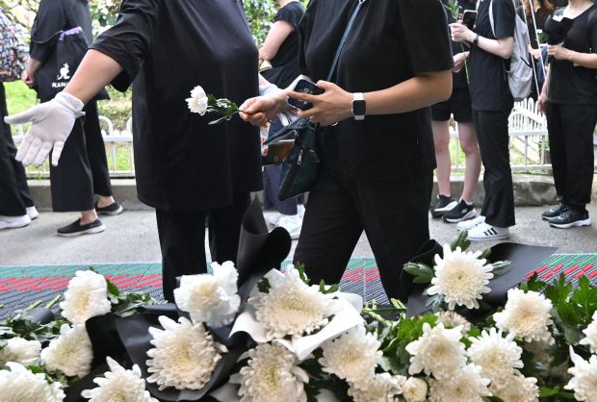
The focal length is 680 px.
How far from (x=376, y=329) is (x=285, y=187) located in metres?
0.90

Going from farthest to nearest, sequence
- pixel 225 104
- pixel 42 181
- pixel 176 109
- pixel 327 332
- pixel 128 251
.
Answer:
1. pixel 42 181
2. pixel 128 251
3. pixel 176 109
4. pixel 225 104
5. pixel 327 332

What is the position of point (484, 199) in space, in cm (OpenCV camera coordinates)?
(115, -1, 417)

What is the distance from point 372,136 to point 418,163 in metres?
0.15

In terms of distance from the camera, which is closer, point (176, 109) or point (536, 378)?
point (536, 378)

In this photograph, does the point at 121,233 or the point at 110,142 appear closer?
the point at 121,233

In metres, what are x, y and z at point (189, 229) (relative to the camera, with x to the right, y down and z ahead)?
(-0.35, 0.09, 2.17)

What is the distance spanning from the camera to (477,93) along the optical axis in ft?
13.1

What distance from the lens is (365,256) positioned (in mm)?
4030

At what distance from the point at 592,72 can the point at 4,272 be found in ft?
12.1

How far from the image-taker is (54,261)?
164 inches

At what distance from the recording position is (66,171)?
4426mm

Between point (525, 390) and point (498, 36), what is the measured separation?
3398 mm

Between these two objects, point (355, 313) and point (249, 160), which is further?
point (249, 160)

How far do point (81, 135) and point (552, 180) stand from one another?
11.0ft

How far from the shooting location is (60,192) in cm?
453

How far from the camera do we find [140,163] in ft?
6.80

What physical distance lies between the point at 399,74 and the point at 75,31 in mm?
3026

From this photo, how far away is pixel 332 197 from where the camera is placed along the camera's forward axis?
1931mm

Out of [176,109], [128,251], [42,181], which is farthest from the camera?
[42,181]

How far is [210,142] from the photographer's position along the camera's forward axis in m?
2.06

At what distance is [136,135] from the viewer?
2093 mm

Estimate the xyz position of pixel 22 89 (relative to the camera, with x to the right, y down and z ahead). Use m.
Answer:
(-3.82, -1.54, 9.53)
